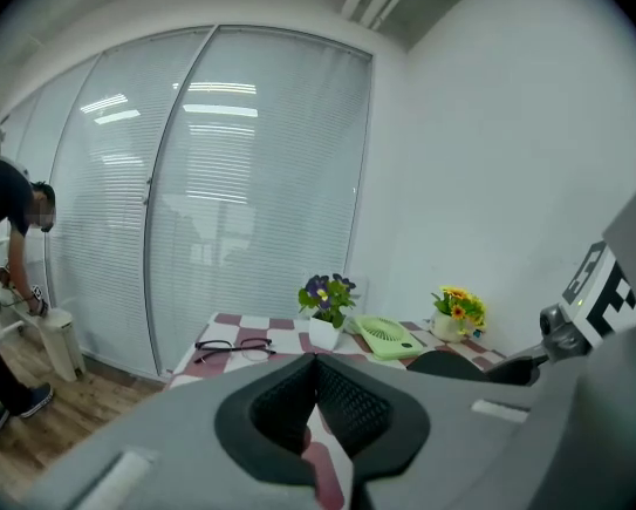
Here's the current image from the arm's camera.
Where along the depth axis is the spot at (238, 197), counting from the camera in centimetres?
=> about 78 cm
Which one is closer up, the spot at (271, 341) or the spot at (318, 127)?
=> the spot at (271, 341)
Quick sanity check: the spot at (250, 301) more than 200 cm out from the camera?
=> no
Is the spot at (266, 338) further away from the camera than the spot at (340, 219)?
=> no
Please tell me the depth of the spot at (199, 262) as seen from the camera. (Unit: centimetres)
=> about 76 cm
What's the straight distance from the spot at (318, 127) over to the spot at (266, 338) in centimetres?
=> about 99 cm
